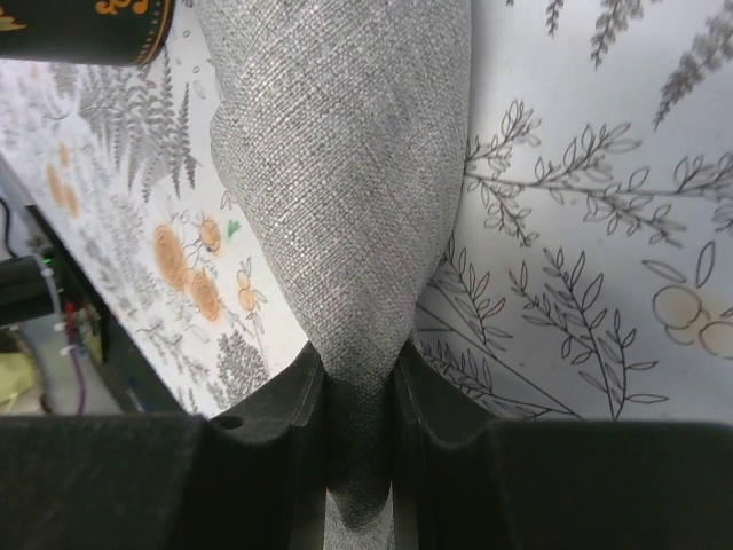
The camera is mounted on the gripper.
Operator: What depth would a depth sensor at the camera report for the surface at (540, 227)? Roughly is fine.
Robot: The surface at (540, 227) sits about 11 cm away.
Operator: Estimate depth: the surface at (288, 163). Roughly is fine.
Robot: 9 cm, roughly.
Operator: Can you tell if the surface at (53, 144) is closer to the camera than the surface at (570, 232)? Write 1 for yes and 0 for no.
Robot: 0
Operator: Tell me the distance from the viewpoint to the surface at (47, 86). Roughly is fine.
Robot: Its depth is about 34 cm.
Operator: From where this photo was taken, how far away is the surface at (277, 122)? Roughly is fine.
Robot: Roughly 9 cm.
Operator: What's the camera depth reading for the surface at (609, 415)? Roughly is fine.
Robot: About 11 cm from the camera.
